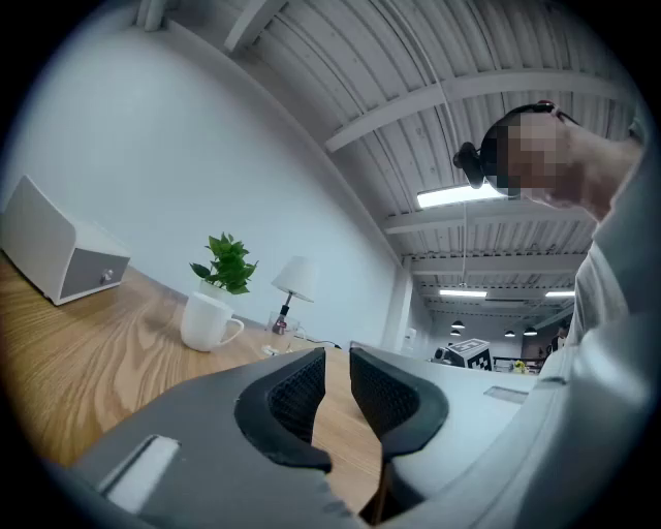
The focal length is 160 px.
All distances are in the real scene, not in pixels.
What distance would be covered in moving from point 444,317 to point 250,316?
4.531m

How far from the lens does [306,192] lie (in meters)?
1.543

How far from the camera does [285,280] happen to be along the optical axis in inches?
25.20

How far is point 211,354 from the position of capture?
199 mm

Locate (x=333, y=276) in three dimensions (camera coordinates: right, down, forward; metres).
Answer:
(0.010, 0.127, 1.841)

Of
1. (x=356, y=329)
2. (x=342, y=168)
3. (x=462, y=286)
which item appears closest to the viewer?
(x=342, y=168)

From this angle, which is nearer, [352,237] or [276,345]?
[276,345]

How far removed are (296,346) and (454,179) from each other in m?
2.586

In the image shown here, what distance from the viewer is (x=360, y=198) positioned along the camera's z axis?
2.088 m

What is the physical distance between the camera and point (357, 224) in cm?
218.3

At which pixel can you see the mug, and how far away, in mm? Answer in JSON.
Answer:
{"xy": [210, 320], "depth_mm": 194}

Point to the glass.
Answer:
(281, 329)

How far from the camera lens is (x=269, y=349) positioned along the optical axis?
336mm

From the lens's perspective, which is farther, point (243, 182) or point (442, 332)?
point (442, 332)

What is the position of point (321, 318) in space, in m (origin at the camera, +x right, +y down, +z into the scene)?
(-0.119, 0.601, 1.709)

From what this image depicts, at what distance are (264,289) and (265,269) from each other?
17.8 cm

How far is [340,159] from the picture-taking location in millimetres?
1767

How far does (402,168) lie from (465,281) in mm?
3155

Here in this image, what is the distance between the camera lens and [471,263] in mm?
2632
